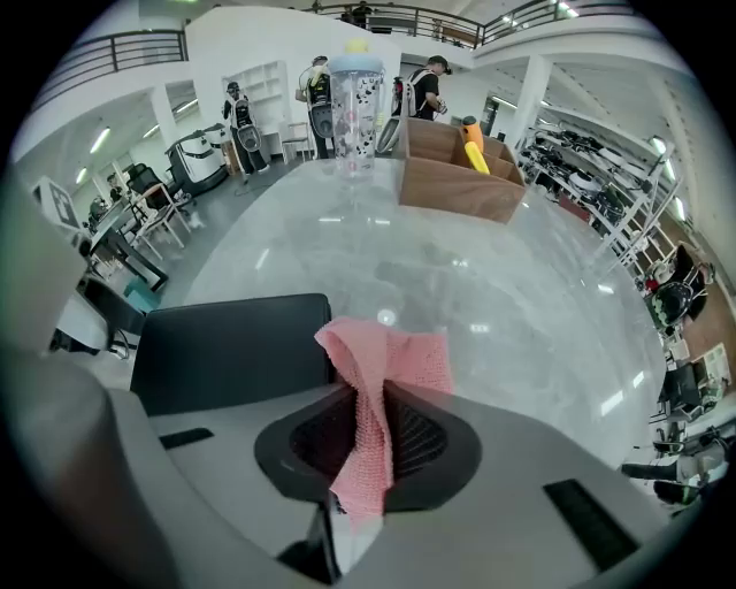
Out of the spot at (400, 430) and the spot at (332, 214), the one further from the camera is the spot at (332, 214).
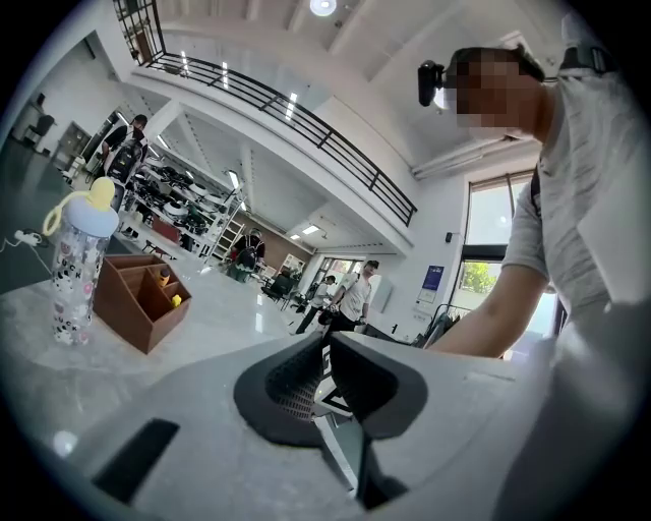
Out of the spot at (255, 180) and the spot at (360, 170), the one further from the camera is the spot at (255, 180).
